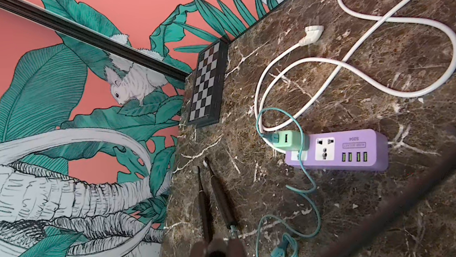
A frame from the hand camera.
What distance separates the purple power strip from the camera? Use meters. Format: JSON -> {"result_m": 0.386}
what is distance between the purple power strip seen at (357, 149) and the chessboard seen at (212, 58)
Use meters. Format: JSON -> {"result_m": 0.531}
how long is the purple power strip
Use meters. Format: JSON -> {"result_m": 0.115}
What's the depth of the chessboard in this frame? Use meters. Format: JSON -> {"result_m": 0.840}
